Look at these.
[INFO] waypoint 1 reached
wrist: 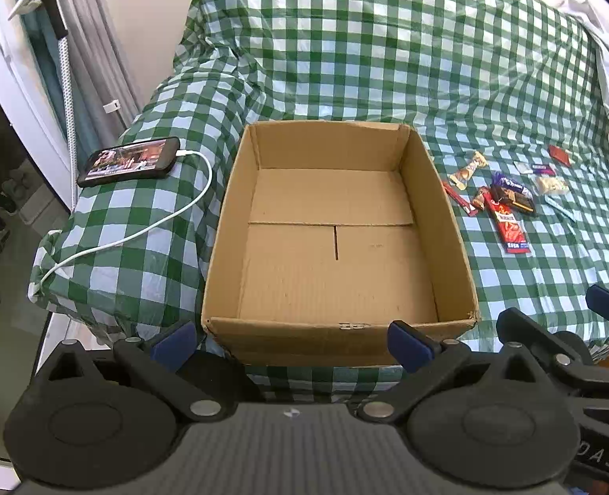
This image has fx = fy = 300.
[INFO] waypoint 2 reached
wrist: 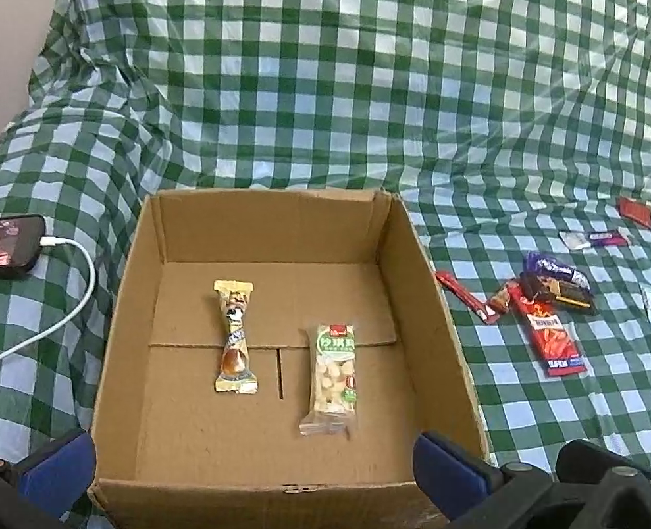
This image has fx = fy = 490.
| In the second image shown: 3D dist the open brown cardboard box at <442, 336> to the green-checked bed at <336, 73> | 49 cm |
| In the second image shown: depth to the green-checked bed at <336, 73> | 73 cm |
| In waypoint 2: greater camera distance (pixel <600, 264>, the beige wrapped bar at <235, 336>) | pixel <600, 264> |
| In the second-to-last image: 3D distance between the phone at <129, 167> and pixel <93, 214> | 8 cm |
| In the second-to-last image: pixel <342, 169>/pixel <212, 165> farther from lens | pixel <342, 169> |
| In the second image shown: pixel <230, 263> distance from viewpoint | 57 cm |
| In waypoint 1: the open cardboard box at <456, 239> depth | 31 cm |
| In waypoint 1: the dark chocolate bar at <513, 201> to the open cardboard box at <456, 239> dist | 30 cm |
